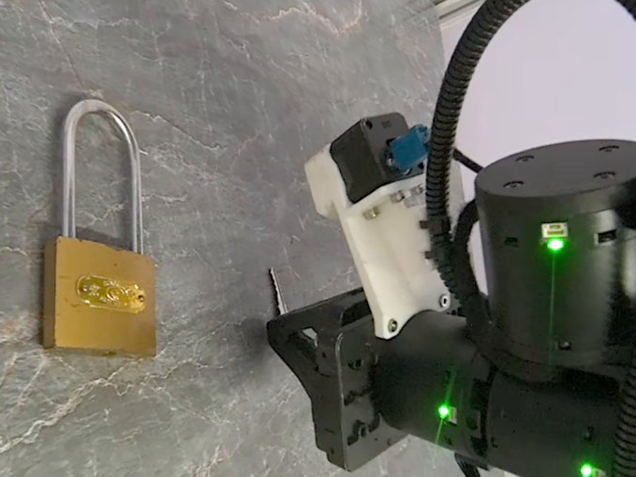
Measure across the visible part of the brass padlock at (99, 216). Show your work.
Actual size ~ 11.9 cm
Edge pixels: (99, 100), (99, 351)
Apparent size = 351 - 100 = 251 px
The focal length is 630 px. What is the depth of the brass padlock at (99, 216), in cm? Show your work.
Distance from the camera = focal length * actual size / apparent size = 630 * 11.9 / 251 = 29.9 cm
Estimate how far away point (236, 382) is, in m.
0.361
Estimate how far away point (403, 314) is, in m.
0.298
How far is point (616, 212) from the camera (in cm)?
20.0
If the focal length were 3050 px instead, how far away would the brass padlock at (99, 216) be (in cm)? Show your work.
Distance from the camera = focal length * actual size / apparent size = 3050 * 11.9 / 251 = 144.6 cm
